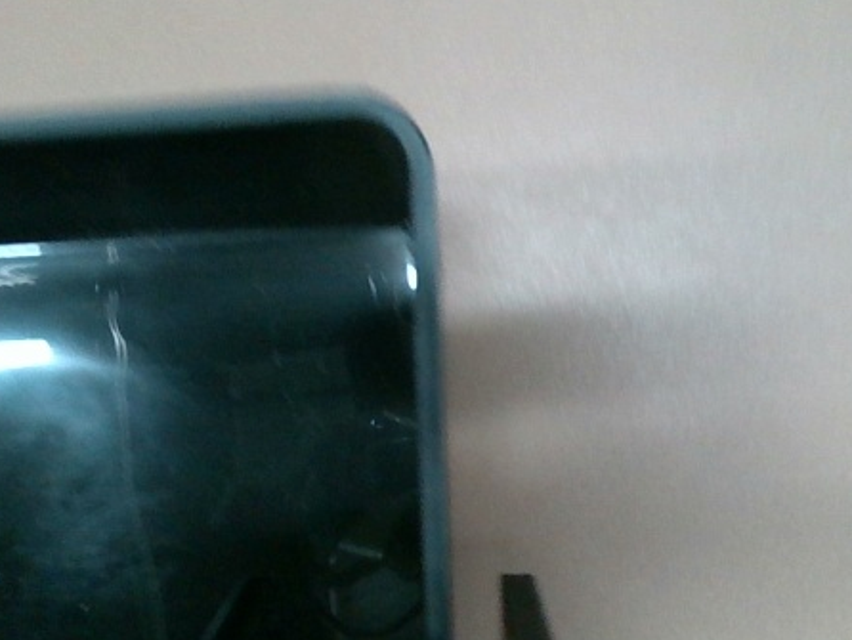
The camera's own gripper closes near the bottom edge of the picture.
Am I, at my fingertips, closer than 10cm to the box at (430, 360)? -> yes
